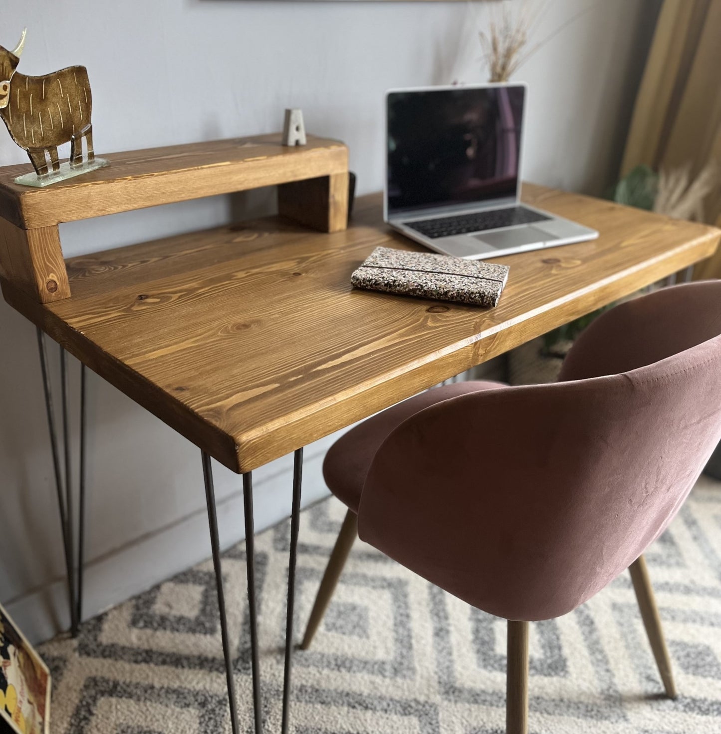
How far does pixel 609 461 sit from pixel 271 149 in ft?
2.36

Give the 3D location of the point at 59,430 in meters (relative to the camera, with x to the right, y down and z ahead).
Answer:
(-0.52, 0.11, 1.20)

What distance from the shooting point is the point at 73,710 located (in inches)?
46.4

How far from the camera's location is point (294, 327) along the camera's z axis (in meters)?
0.88

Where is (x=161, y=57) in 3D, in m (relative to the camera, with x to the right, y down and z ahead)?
(-0.31, -0.48, 1.07)

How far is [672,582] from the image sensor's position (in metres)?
1.49

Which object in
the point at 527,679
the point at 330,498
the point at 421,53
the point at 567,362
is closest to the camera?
the point at 527,679

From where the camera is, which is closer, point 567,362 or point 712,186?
point 567,362

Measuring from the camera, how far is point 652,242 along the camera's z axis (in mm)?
1254

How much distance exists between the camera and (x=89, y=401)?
121 centimetres

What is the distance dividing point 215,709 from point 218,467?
45 cm

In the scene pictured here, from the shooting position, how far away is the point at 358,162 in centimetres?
143

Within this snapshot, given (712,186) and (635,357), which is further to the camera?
(712,186)

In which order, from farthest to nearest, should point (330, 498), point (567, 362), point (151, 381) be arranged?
1. point (330, 498)
2. point (567, 362)
3. point (151, 381)

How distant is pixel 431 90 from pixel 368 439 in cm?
63

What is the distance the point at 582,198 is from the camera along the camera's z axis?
1.51 m

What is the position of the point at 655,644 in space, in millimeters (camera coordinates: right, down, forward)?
(517, 487, 1205)

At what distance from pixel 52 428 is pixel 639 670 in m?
1.14

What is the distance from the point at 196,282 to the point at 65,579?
70cm

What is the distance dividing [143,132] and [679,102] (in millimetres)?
1522

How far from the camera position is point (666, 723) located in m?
1.18

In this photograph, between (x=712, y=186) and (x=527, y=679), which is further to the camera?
(x=712, y=186)

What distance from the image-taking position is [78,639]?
1315mm
